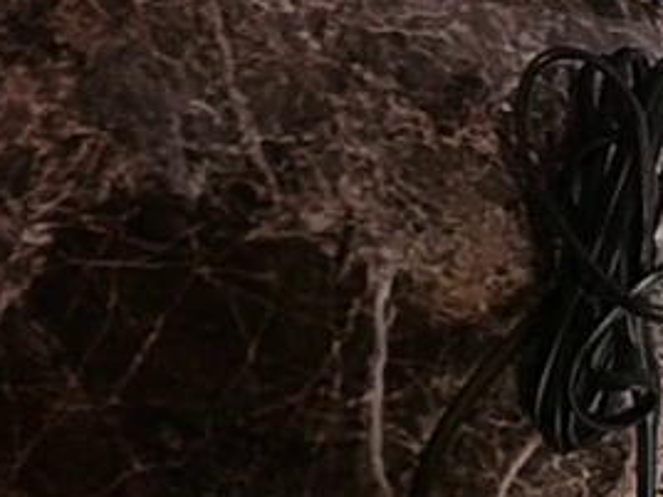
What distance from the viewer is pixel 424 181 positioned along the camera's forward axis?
0.124m

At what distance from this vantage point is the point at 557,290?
133 mm

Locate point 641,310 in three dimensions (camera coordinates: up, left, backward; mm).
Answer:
(-9, -51, -132)

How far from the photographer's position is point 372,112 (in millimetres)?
119

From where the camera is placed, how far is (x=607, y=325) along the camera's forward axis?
0.433 ft

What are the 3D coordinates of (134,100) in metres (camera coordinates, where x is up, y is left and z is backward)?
(0.019, 0.025, -0.105)

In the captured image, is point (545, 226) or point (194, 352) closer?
point (194, 352)

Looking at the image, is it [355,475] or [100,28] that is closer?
[100,28]

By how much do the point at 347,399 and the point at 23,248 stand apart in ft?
0.168

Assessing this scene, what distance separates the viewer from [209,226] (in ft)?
0.364

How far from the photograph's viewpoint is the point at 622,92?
129mm

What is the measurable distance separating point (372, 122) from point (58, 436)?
0.061m

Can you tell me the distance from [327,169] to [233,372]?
0.031 metres

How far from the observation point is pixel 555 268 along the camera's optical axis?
135mm

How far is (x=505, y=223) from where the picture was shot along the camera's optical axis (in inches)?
5.17

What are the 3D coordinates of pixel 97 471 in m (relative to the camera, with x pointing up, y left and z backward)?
(-0.029, 0.031, -0.108)

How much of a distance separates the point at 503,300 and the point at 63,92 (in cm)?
7.4

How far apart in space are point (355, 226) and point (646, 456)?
7.3cm

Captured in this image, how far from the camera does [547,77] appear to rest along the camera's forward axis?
13.2 cm

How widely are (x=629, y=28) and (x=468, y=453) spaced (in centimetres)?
7.8

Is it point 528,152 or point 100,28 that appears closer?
point 100,28
